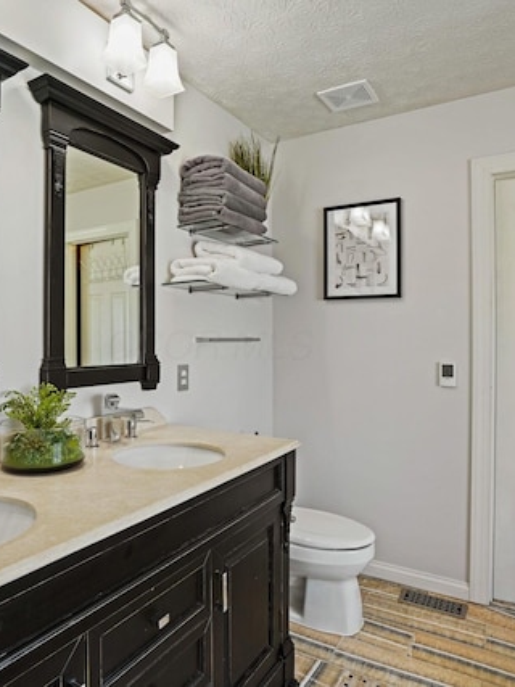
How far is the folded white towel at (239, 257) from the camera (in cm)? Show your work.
Edge pixels: (194, 245), (283, 268)
True size: about 39.5 cm
Size in pixels = sqrt((283 - 194)^2 + (268 - 245)^2) = 92 px
Focal length: about 540 px
Depth = focal length * true size / size in pixels = 540 * 39.5 / 92 = 231.8 cm
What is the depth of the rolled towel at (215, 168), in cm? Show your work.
Edge pixels: (179, 169), (267, 186)
True size: about 36.3 cm
Size in pixels = sqrt((267 - 179)^2 + (186 - 169)^2) = 90 px
Depth = focal length * true size / size in pixels = 540 * 36.3 / 90 = 217.8 cm
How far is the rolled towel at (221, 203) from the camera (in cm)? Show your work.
Edge pixels: (177, 197), (265, 211)
True size: about 36.1 cm
Size in pixels = sqrt((265 - 177)^2 + (211 - 197)^2) = 89 px
Depth = focal length * true size / size in pixels = 540 * 36.1 / 89 = 219.0 cm
